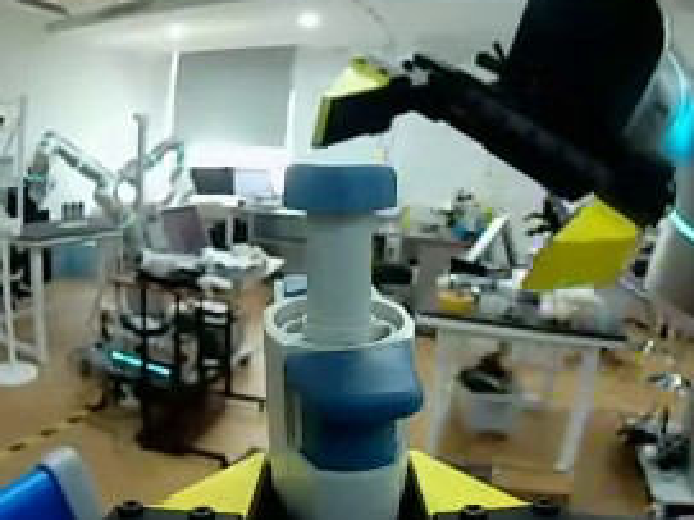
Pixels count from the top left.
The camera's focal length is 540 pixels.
Measured from the camera, the spot at pixel (597,470) is 7 ft away.
The distance separating the spot at pixel (270,165) and the spot at pixel (521,444) is roughly 14 ft.
The direct distance between the spot at pixel (88,454) and the spot at pixel (244,441) works out to 2 ft.
For the spot at pixel (270,165) versus the spot at pixel (521,444), the deeper object is the spot at pixel (270,165).
The distance of the spot at pixel (500,108) from the spot at pixel (129,52) is about 21 ft.
Compared with the spot at pixel (244,441), the spot at pixel (129,52) is farther from the lens by 11 ft.
Looking through the camera, the spot at pixel (88,454) is about 6 ft away.
